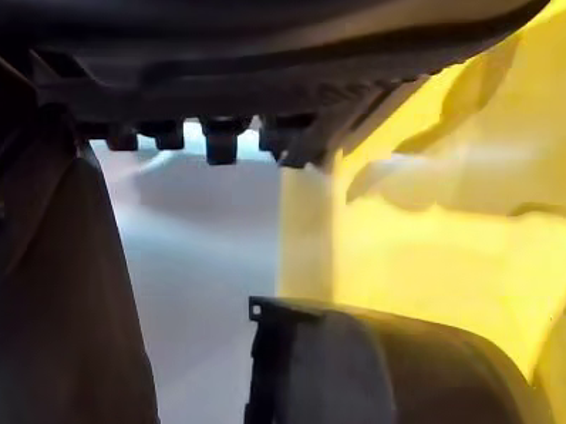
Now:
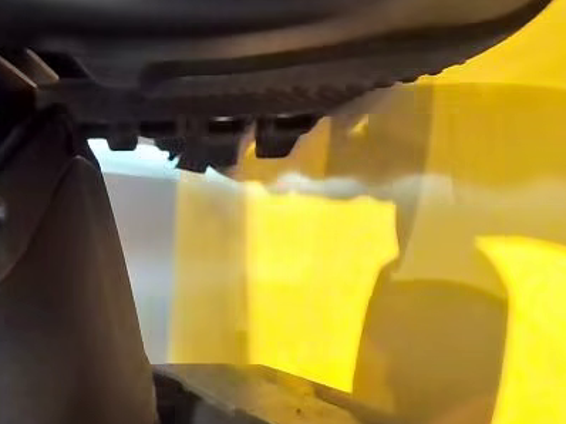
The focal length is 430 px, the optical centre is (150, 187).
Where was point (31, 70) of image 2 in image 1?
on the gripper
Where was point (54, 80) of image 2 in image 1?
on the gripper
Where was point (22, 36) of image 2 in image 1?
on the gripper
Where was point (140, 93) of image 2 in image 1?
on the gripper
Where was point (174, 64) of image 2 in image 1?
on the gripper
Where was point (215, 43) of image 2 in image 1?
on the gripper
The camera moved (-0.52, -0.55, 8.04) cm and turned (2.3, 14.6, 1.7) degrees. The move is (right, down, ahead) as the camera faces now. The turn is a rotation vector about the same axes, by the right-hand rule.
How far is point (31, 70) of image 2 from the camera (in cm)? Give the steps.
In image 1: it moves with the camera, so can't triangulate
Depth ~ 7.6 cm
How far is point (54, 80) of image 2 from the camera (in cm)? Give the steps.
In image 1: it moves with the camera, so can't triangulate
Depth ~ 8.1 cm
